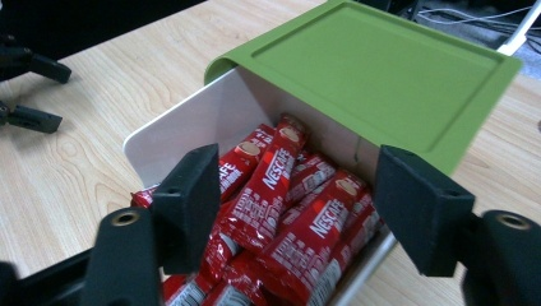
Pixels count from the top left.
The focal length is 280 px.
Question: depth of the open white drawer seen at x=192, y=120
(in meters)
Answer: 0.177 m.

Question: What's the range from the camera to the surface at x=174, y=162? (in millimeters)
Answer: 183 mm.

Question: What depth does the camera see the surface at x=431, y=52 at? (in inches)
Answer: 6.9 in.

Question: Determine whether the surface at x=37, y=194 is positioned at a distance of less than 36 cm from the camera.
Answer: Yep.

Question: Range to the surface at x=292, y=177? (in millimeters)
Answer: 184 mm.

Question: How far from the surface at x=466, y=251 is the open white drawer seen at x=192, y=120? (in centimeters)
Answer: 15.4 cm.

